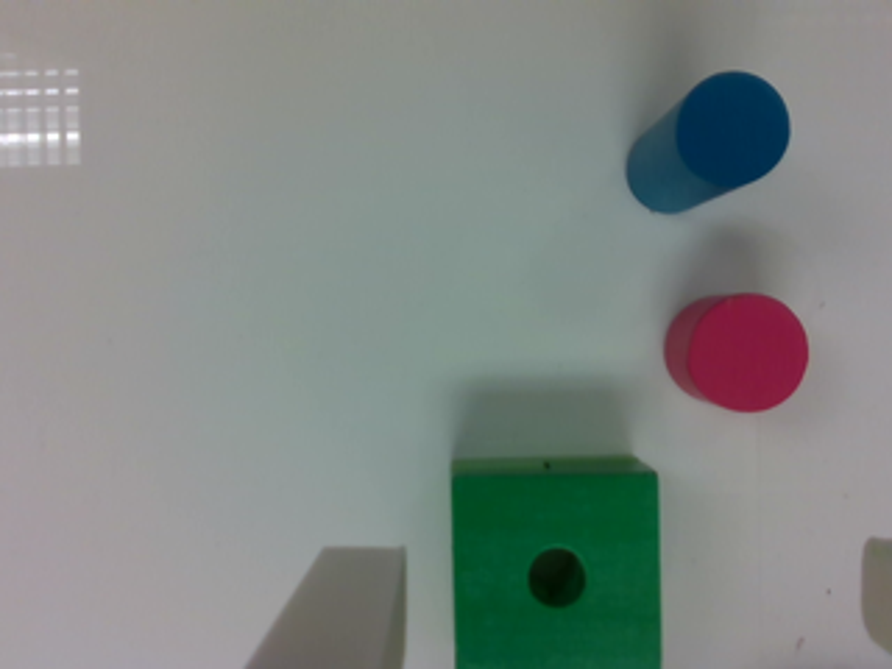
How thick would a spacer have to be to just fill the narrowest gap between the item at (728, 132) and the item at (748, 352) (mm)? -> Approx. 27 millimetres
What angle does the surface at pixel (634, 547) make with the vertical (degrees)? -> Approx. 87°
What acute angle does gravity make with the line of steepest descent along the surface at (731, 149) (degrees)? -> Approx. 89°
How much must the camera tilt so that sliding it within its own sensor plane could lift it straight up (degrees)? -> Approx. 87°
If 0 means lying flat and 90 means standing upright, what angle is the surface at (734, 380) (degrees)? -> Approx. 2°
